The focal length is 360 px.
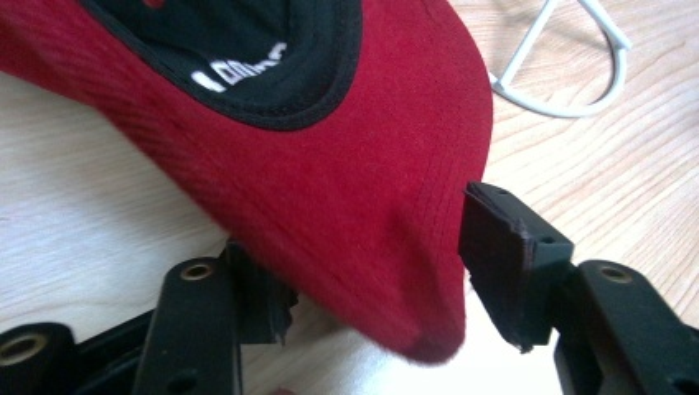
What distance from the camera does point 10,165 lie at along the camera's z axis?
0.382ft

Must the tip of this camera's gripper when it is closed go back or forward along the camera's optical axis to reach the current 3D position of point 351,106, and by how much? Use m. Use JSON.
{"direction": "forward", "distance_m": 0.035}

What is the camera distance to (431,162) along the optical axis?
0.151m

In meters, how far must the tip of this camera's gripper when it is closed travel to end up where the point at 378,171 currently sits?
0.025

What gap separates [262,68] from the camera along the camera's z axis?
0.133m

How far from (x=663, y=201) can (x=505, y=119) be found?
10.0 cm

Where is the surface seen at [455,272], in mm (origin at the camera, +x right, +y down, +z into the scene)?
(37, 26, 126)

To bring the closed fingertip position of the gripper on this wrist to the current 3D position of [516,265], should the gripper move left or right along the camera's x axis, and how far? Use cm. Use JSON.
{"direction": "right", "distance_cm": 2.5}

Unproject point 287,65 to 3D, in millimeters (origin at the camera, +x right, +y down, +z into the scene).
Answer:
(-24, -52, 140)

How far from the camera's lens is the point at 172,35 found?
0.125 meters

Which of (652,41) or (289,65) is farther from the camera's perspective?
(652,41)

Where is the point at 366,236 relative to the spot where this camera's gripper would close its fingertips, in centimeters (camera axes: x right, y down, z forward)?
(-0.4, 1.0, 0.1)

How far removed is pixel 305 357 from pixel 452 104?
0.421 feet

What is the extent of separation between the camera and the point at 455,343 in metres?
0.121

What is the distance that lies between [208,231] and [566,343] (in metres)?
0.109

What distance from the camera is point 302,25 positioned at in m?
0.153

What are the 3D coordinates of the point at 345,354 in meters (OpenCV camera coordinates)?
(-0.001, 0.054, 0.122)

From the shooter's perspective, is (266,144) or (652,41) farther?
(652,41)

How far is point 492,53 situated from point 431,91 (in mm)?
60

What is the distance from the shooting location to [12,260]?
10.7 centimetres

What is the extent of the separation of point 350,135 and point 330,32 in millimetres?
55

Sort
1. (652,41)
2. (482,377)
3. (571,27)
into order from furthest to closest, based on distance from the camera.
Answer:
(652,41), (571,27), (482,377)

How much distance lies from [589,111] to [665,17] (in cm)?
15.0

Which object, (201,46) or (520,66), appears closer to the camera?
(201,46)

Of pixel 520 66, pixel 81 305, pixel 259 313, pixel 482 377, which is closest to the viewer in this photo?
pixel 259 313

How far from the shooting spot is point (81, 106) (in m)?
0.129

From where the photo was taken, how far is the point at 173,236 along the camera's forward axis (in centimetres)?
12.2
